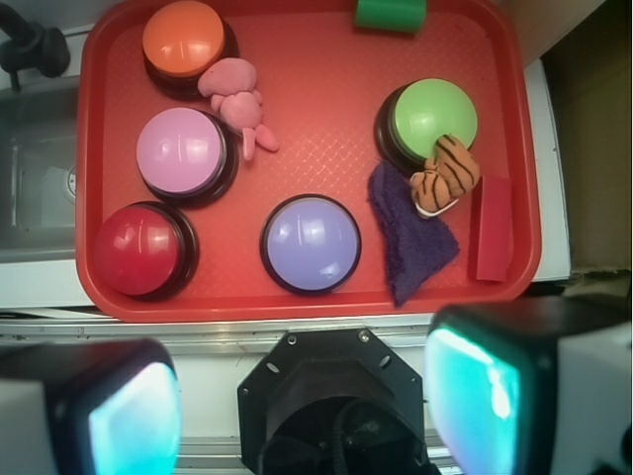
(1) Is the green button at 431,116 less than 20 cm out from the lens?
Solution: No
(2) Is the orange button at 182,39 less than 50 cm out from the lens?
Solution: Yes
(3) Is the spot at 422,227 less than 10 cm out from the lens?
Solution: No
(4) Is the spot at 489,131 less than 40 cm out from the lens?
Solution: Yes
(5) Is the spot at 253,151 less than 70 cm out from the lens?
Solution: Yes
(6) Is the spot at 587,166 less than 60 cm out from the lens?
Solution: Yes
